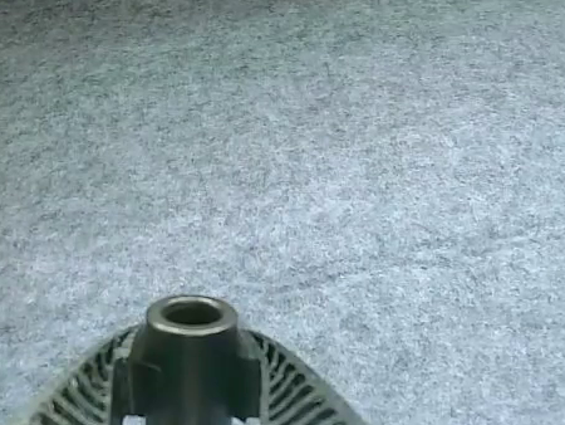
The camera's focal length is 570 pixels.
Q1. Estimate depth: point (276,59). I need it in cm. No need to be exact.
A1. 32 cm

Q2. Point (529,162) is less than 53 cm from camera, true?
A2. yes

Q3. Work out which of point (365,63) and point (132,360) is closer to the camera.
A3. point (132,360)

Q4. How far does point (99,397) lie from the point of view of this shot, in cm? No need to be exact.
A4. 10 cm

Q5. distance camera point (559,308)
I need it in cm. No need to be exact.
A5. 22 cm

Q6. Find the distance between point (443,274) and the camera. I need it in cm. No need to be exact.
A6. 23 cm

Q7. I'm wondering how far point (365,63) is from point (99,397). I need it in cm. No need to be exact.
A7. 25 cm

